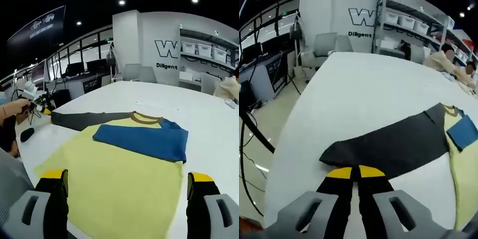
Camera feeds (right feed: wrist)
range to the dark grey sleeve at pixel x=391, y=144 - 0.200 meters
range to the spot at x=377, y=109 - 0.276 meters
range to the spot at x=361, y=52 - 2.136 meters
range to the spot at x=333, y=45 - 1.467 meters
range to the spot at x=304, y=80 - 1.967 meters
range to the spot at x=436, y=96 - 0.386 meters
